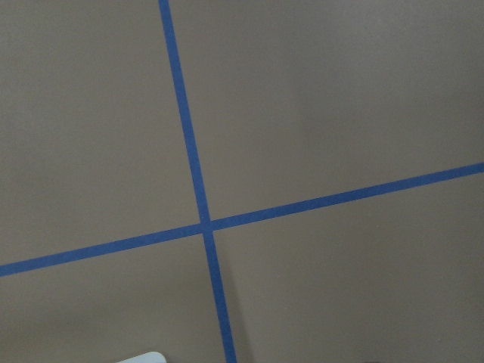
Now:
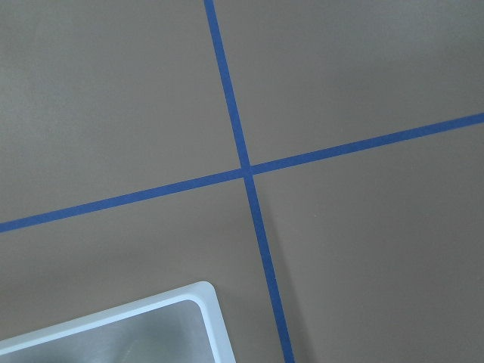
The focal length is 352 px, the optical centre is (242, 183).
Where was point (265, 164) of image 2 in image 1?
[227, 219]
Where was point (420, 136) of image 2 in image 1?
[386, 195]
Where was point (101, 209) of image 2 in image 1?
[37, 267]
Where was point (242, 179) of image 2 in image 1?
[201, 235]
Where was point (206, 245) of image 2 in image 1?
[159, 309]
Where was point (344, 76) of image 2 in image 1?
[312, 129]
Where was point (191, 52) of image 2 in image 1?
[149, 93]
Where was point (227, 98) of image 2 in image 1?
[187, 146]
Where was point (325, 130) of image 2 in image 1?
[291, 185]
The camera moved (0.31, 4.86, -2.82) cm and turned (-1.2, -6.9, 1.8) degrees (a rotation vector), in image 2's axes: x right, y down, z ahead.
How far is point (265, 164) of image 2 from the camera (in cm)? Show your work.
In image 1: (227, 219)
Lens distortion: small
With the camera's turn undone = (227, 219) rotated by (1.2, 6.9, -1.8) degrees = (270, 211)
Parallax in y = 211 − 164 = 47 px
Pixels from centre = 211 − 183 = 28 px
Depth = (focal length × move down − pixels from centre × move ahead) / parallax = (352 × 4.86 − 28 × (-2.82)) / 47 = (1710.72 − (-78.96)) / 47 = 1789.68 / 47 = 38.1 cm
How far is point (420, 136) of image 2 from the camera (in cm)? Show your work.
In image 1: (386, 195)
Lens distortion: small
With the camera's turn undone = (386, 195) rotated by (1.2, 6.9, -1.8) degrees = (438, 183)
Parallax in y = 183 − 136 = 47 px
Pixels from centre = 183 − 183 = 0 px
Depth = (focal length × move down − pixels from centre × move ahead) / parallax = (352 × 4.86 − 0 × (-2.82)) / 47 = (1710.72 − 0) / 47 = 1710.72 / 47 = 36.4 cm
